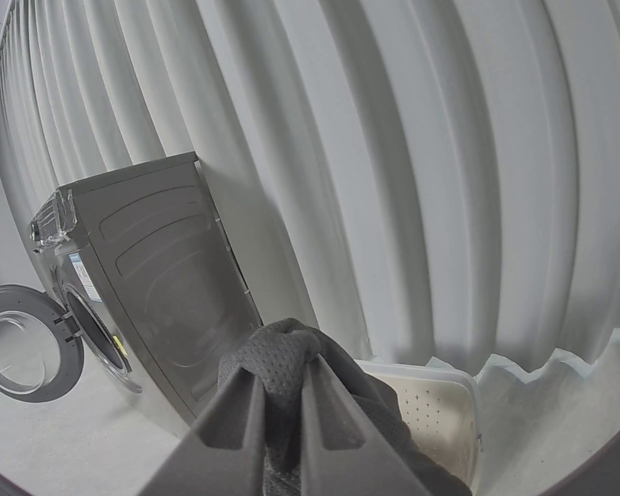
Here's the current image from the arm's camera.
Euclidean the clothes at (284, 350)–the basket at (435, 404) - 51 centimetres
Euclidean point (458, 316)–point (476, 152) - 40 centimetres
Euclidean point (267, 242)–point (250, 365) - 72 centimetres
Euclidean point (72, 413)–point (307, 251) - 138 centimetres
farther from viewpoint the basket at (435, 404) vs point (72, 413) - point (72, 413)
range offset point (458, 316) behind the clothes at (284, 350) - 54 centimetres
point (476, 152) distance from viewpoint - 45 centimetres
